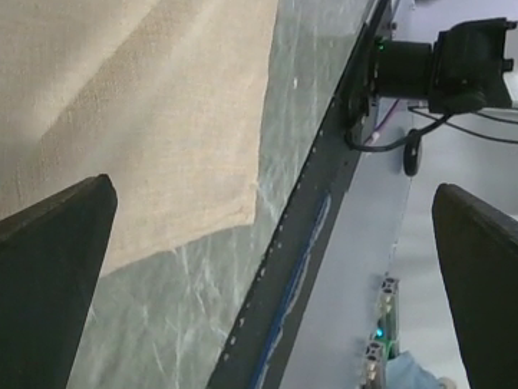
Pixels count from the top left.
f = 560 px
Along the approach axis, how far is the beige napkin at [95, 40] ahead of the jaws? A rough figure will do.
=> approx. 7 centimetres
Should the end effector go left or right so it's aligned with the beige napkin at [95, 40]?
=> left
